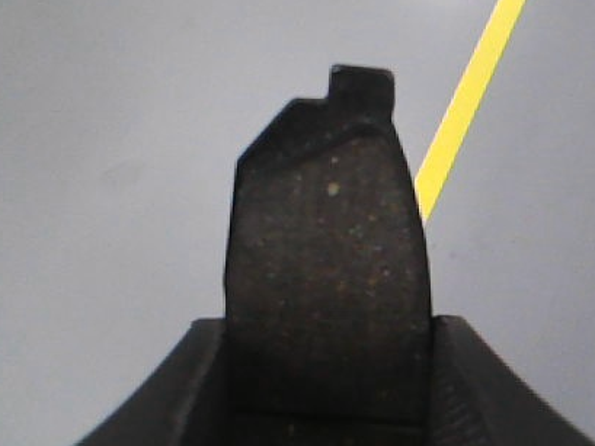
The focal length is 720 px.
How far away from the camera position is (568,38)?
1415mm

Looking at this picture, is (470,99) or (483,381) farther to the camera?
(470,99)

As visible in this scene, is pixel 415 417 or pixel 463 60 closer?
pixel 415 417

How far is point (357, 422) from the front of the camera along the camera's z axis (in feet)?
0.404

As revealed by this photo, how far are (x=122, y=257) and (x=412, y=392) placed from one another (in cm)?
123.9

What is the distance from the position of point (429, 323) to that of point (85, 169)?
1.371 metres

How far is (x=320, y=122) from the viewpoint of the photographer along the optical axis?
0.121 m

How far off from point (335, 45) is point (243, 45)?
194 mm

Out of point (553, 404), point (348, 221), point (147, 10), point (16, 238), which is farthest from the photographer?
point (147, 10)

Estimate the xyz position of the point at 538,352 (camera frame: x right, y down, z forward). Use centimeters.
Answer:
(38.2, 20.5, 114.0)

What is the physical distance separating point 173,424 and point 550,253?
1.211 m

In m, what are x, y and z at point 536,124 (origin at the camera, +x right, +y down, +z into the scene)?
(0.449, -0.186, 1.333)

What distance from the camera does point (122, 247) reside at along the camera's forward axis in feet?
4.344

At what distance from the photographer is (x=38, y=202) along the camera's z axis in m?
1.398

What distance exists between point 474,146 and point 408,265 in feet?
4.135

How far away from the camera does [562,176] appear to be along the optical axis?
1.277 meters

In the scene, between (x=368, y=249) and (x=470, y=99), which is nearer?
(x=368, y=249)

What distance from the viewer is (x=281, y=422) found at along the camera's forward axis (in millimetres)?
124

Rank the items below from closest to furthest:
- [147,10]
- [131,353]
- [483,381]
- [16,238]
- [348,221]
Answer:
[483,381]
[348,221]
[131,353]
[16,238]
[147,10]

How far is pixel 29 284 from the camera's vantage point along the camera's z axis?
1.318 m

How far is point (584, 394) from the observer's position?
1.102 m

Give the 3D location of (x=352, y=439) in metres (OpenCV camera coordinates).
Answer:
(0.009, 0.037, 0.123)

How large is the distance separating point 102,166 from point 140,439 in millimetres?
1385
